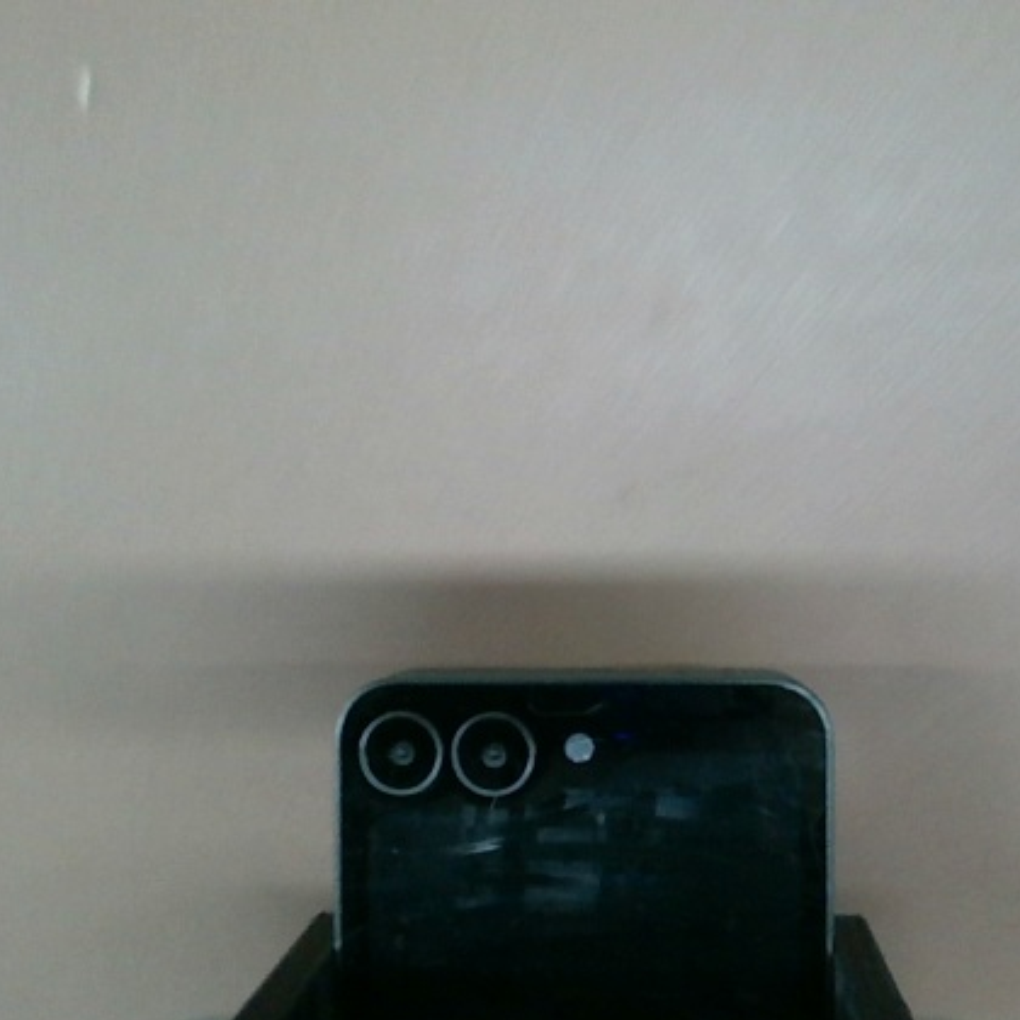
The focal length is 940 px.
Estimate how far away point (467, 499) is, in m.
0.174
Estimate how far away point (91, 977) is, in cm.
18.7
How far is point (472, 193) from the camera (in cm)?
16.6
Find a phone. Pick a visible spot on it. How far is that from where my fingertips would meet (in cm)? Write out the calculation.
Where the fingertips would meet: at (589, 949), depth ≈ 16.4 cm
Phone: at (584, 928), depth ≈ 13.4 cm
Ahead = object depth - fingertip depth = 13.4 - 16.4 = -3.0 cm
Right of the fingertips ≈ 0.1 cm
Down from the fingertips ≈ -1.4 cm
Total distance = √(ahead² + right² + down²) = √((-3.0)² + 0.1² + (-1.4)²) = 3.3 cm
